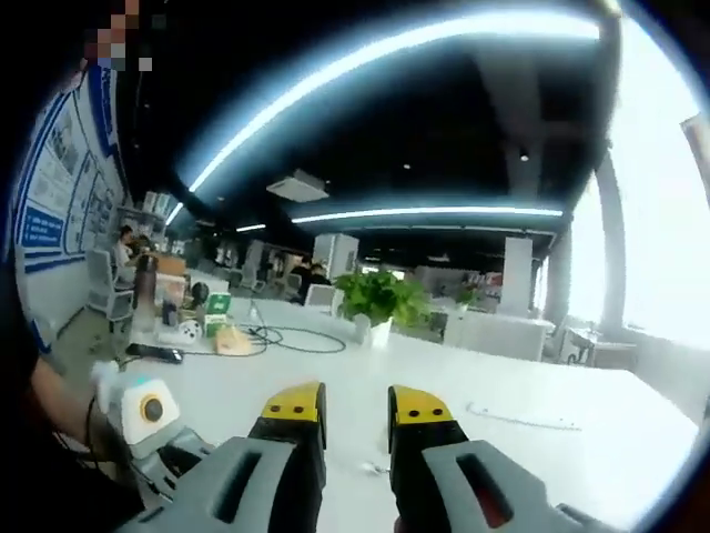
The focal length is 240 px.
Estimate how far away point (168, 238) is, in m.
3.955
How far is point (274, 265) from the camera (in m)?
4.864
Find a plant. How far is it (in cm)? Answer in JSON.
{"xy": [375, 294], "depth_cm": 85.5}
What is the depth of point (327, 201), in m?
4.177
